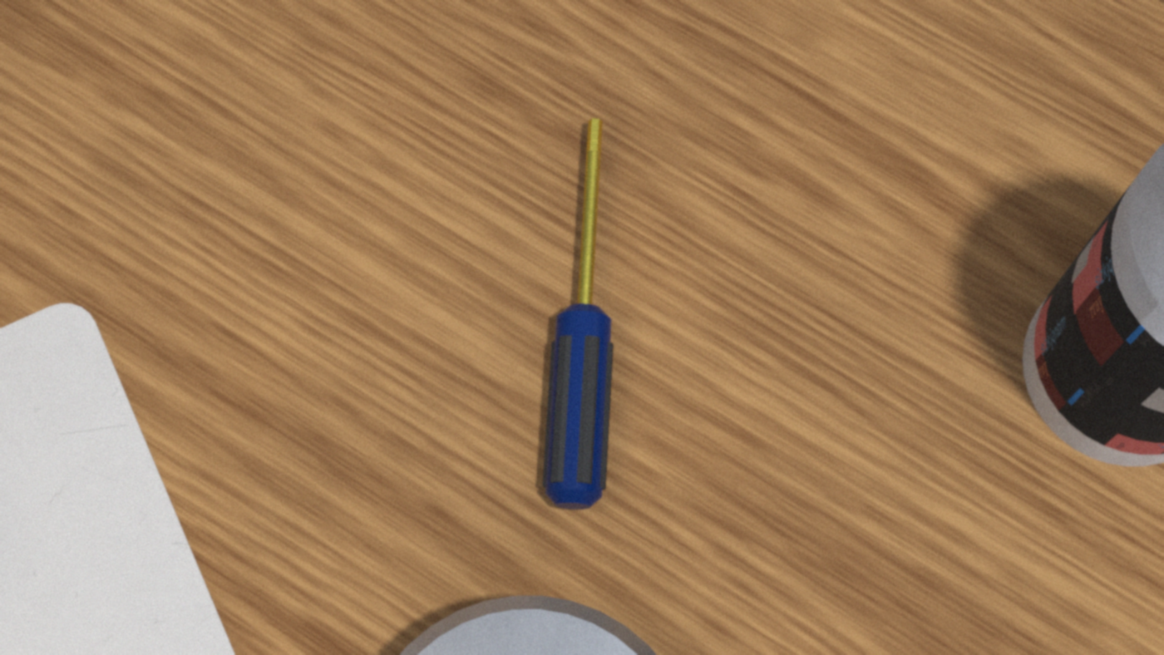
What distance separates the screwdriver seen at (580, 372) from the camera? Answer in cm. Round it.
Answer:
50
depth from camera for pixel (1098, 283)
Answer in cm. Round it.
Answer:
43
How far is pixel (602, 450) from where the picture was taken? Answer in cm. Round it.
Answer:
50
How far into the scene is pixel (247, 480), counting from the camera? Answer in cm. Round it.
Answer:
51
From the camera, how far is pixel (836, 106)? Answer in cm. Round it.
Answer:
54
Which one is farther, camera-wise: pixel (1136, 401) or pixel (18, 200)?
Answer:
pixel (18, 200)
Give me the range from the camera to pixel (1072, 244). Answer in cm. Round it.
Answer:
52
